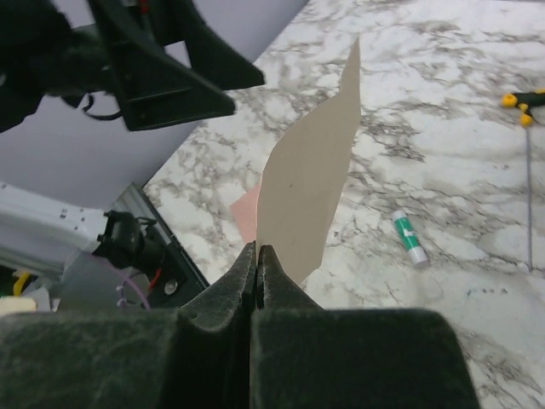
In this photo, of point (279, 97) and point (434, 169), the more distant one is point (279, 97).
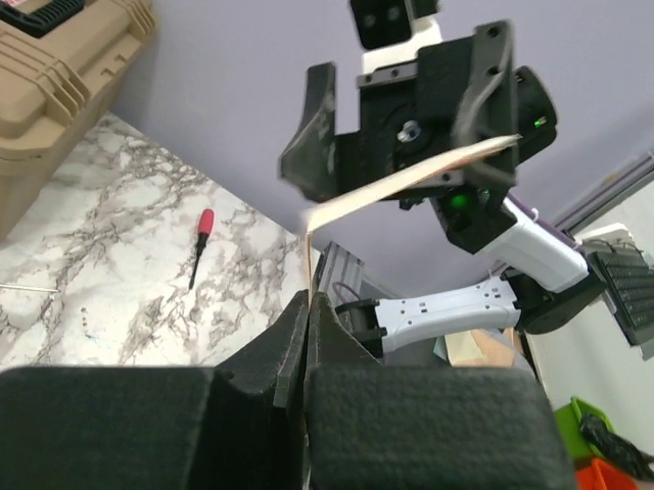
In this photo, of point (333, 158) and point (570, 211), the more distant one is point (570, 211).
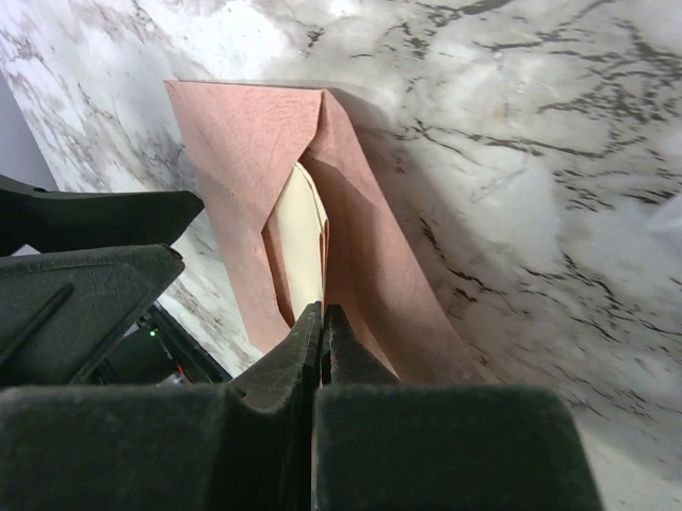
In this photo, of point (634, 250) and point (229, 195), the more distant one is point (229, 195).
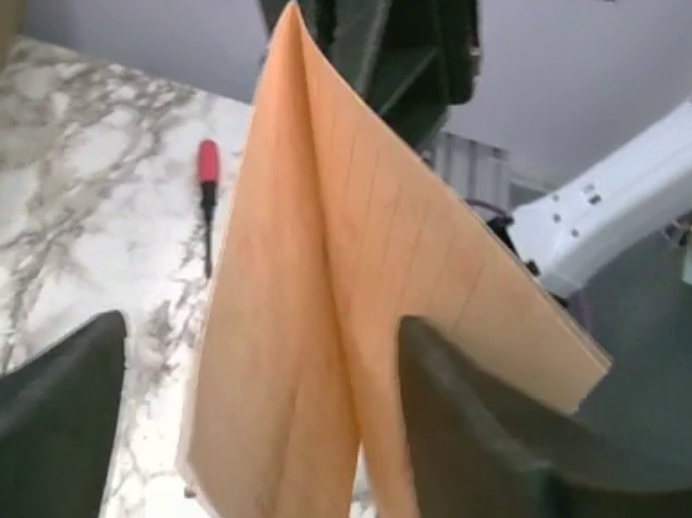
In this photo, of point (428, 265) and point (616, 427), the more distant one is point (616, 427).
